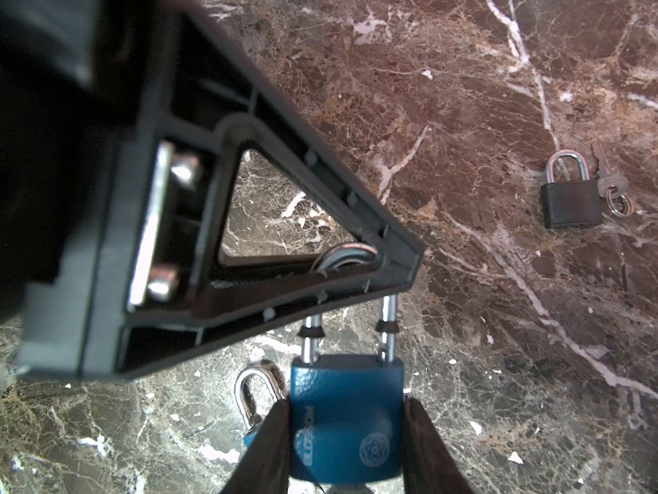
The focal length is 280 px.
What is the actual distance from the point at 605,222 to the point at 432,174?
119mm

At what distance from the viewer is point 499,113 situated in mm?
203

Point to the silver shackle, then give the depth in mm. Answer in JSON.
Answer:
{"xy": [388, 311], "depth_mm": 89}

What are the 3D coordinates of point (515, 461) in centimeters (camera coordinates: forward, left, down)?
(16.7, -12.0, 12.9)

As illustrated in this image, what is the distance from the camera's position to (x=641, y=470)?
15.4 cm

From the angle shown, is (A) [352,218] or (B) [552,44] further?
(B) [552,44]

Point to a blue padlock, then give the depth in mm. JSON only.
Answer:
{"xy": [347, 427], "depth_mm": 83}

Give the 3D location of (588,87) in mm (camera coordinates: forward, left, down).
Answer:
(195, -189, -108)

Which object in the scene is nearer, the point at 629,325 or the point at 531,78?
the point at 629,325

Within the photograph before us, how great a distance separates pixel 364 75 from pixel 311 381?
0.223m

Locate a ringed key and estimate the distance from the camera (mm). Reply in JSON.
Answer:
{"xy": [612, 182], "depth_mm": 179}

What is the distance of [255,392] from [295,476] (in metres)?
0.133

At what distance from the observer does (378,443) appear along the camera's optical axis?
0.084m

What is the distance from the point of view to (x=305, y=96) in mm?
233

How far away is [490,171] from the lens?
7.78 inches

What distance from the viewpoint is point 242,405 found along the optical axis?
0.648ft

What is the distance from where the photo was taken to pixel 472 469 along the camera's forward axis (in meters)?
0.170

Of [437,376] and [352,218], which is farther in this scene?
[437,376]

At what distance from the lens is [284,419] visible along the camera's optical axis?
0.078 m

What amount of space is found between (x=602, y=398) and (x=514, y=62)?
22.8 centimetres

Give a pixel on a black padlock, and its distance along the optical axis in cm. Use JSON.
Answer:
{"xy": [571, 204], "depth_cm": 17.4}
